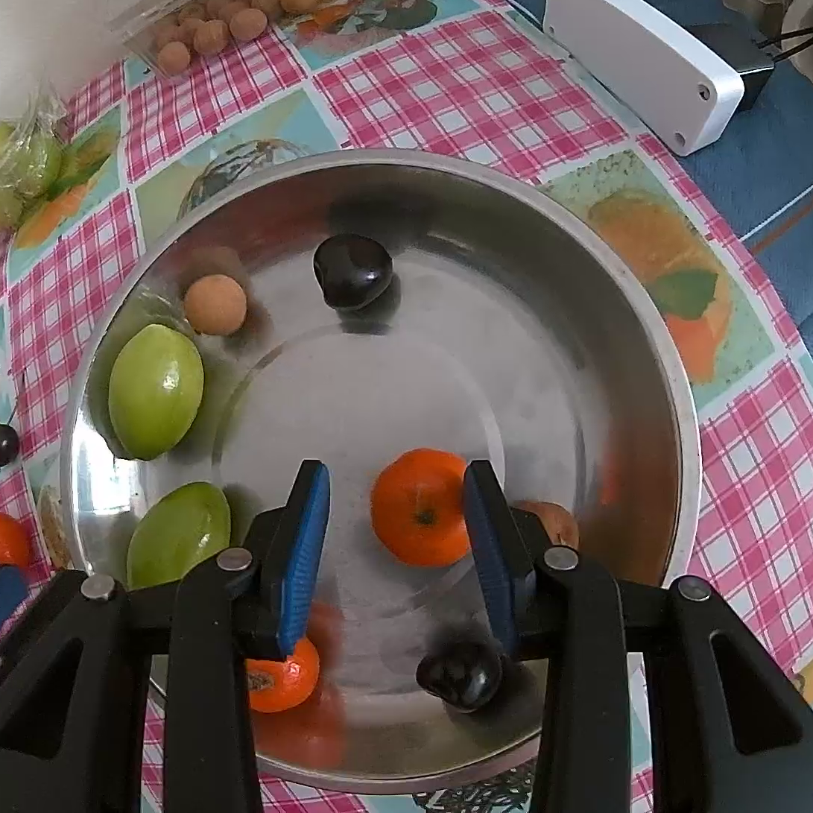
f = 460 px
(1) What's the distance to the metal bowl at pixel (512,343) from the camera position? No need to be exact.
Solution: 17 cm
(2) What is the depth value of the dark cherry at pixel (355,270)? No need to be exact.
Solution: 16 cm
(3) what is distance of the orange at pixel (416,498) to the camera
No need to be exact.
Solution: 13 cm
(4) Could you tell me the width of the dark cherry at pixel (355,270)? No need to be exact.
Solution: 3 cm
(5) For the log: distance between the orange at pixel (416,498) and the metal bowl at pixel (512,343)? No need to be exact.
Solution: 7 cm
